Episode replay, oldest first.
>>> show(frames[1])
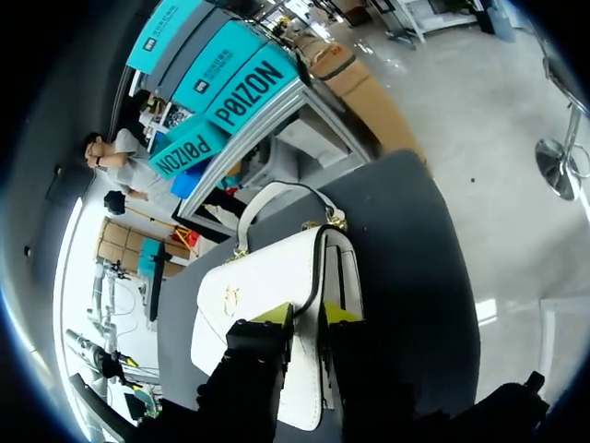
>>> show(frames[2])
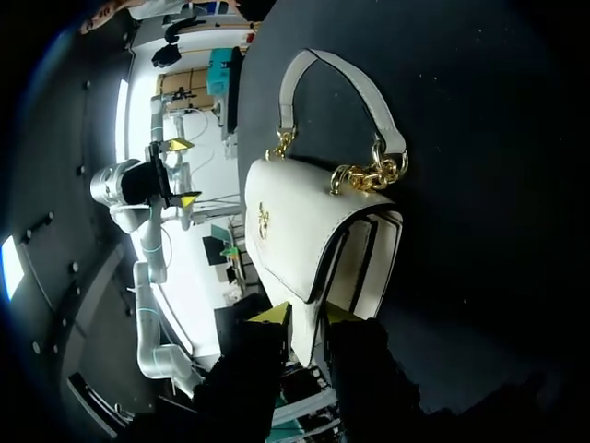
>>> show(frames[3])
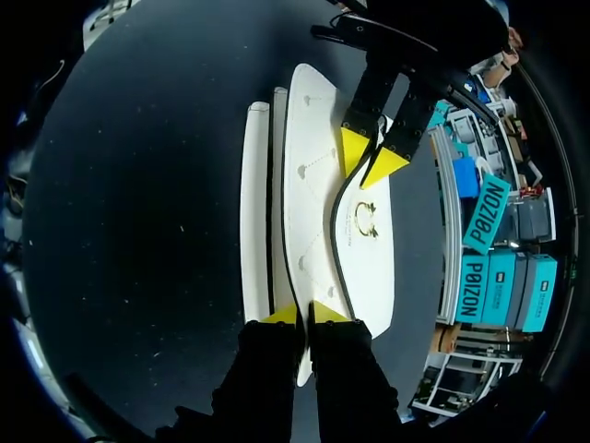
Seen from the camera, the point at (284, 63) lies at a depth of 15.2 cm.
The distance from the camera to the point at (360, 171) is 13.3 cm.
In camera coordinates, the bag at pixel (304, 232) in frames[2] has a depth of 10.5 cm.
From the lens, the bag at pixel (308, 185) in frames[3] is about 10.4 cm away.
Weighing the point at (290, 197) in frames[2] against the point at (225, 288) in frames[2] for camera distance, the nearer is the point at (290, 197) in frames[2].
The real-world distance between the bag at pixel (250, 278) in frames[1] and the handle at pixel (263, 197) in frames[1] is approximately 14.2 cm.
